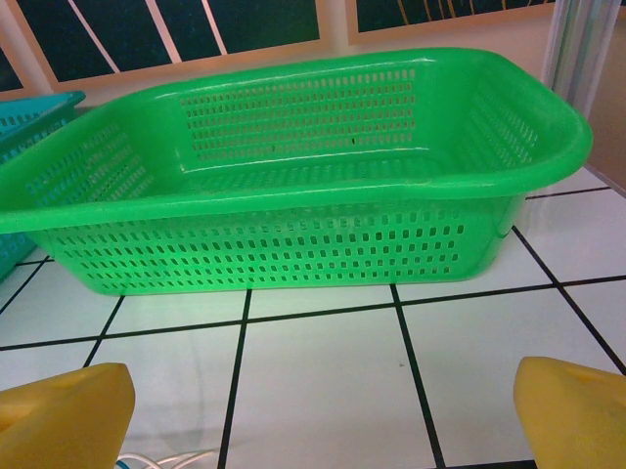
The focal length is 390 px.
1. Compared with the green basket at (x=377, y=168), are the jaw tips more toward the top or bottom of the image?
bottom
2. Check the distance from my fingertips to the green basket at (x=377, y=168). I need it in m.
0.315 m
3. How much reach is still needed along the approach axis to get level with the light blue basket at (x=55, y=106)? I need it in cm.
32.1 cm
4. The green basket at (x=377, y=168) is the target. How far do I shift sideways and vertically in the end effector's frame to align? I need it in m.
0.061 m right and 0.037 m down
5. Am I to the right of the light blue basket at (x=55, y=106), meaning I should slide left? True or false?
true
